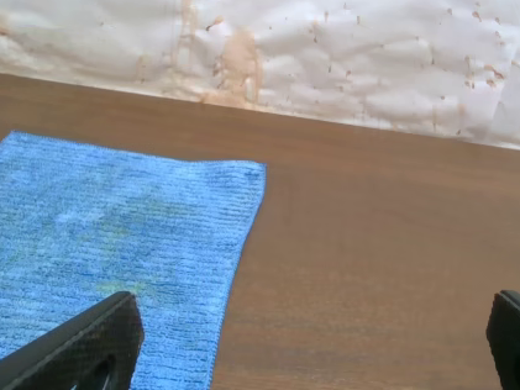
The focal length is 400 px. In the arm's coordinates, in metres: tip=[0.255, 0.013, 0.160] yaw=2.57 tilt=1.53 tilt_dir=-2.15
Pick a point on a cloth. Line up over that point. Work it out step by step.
Cloth: at (64, 222)
Where the gripper would land: below the picture
Offset right in the picture ≈ -0.198 m
Offset up in the picture ≈ 0.193 m
Picture right, in the arm's axes = (cos(yaw), sin(yaw)) = (cos(2.57), sin(2.57)) = (-0.841, 0.541)
Picture up, in the arm's axes = (-sin(yaw), cos(yaw)) = (-0.541, -0.841)
Move = offset right · picture right + offset up · picture up = -0.198 · (-0.841, 0.541) + 0.193 · (-0.541, -0.841) = (0.062, -0.269) m
New position = tip + move = (0.255, 0.013) + (0.062, -0.269) = (0.317, -0.256) m
Length of the move = √(0.062² + (-0.269)²) = 0.276 m
Lined up before the move (within 0.02 m)? 0.276 ≥ 0.02, so no
